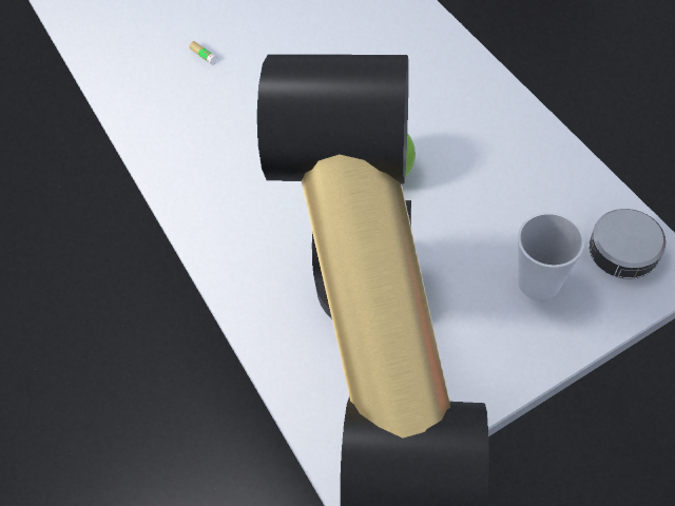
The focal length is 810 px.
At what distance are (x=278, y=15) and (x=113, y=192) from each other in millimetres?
1044

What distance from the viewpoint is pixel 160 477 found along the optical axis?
1.746m

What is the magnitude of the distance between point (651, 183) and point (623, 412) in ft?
2.056

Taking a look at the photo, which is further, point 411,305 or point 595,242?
point 595,242

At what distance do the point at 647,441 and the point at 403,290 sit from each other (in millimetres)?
1325

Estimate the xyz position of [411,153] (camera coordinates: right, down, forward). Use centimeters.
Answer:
(9.6, -12.8, 104.3)

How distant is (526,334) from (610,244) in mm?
150

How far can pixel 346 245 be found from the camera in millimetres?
586

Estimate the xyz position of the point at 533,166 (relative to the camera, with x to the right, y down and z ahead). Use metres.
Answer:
(0.262, -0.116, 1.085)

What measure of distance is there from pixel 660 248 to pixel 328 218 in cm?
54.2

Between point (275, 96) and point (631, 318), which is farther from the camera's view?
point (631, 318)

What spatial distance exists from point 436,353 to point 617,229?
47.4 cm

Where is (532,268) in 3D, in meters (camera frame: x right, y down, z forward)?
(0.219, 0.017, 0.912)

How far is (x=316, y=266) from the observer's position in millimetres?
886

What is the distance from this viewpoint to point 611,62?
7.458ft

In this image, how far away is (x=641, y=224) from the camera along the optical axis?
0.984m

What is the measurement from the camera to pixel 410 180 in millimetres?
1088

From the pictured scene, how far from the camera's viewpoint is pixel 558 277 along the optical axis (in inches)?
36.24

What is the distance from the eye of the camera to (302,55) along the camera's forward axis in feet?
1.975

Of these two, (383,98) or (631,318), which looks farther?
(631,318)

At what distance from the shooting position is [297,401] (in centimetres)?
93.5
